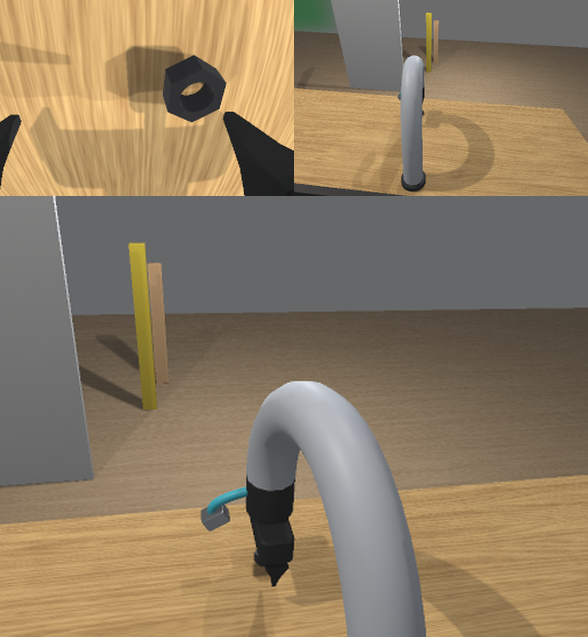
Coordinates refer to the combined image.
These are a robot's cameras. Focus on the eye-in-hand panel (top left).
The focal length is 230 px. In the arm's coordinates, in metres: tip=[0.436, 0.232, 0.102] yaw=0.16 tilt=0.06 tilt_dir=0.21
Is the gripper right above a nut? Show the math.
Nut: at (197, 99)
Where the gripper would land: (118, 79)
Offset right in the image ≈ 0.048 m
Offset up in the image ≈ -0.013 m
Image right, in the arm's axes = (cos(yaw), sin(yaw)) = (cos(0.16), sin(0.16)) = (0.987, 0.159)
Image up, in the arm's axes = (-sin(yaw), cos(yaw)) = (-0.159, 0.987)
Move = offset right · image right + offset up · image up = 0.048 · (0.987, 0.159) + (-0.013) · (-0.159, 0.987) = (0.049, -0.005) m
New position = tip + move = (0.436, 0.232) + (0.049, -0.005) = (0.485, 0.227) m
Distance to move = √(0.049² + (-0.005)²) = 0.049 m
Lined up (within 0.02 m)? 0.049 ≥ 0.02, so no
